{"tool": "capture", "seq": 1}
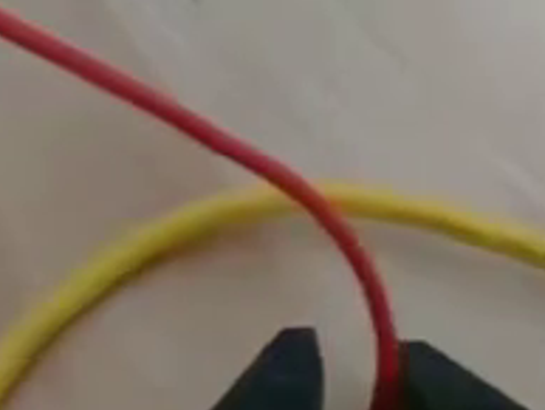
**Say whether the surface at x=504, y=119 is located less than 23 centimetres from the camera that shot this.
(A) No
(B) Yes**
B

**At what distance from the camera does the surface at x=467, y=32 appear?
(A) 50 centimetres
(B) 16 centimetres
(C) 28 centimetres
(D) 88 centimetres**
B

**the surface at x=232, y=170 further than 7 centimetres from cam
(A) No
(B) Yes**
B

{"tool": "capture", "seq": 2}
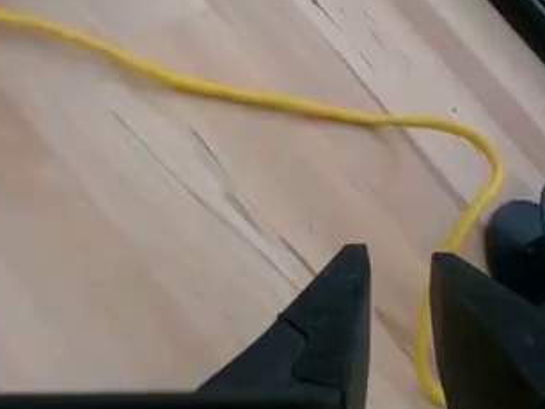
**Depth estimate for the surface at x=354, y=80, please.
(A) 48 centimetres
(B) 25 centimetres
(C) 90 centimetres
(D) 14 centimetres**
B

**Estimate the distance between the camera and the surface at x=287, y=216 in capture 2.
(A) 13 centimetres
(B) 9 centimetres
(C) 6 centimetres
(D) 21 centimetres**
D

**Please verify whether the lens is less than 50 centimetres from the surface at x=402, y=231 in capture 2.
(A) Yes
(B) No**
A

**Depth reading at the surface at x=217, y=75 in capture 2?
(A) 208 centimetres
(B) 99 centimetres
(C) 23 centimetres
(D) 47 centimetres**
C

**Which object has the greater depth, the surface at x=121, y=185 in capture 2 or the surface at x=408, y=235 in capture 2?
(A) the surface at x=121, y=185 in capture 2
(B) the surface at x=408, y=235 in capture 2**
B

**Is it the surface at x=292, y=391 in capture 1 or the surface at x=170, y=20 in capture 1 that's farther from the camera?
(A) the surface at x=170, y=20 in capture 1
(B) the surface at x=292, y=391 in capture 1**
A

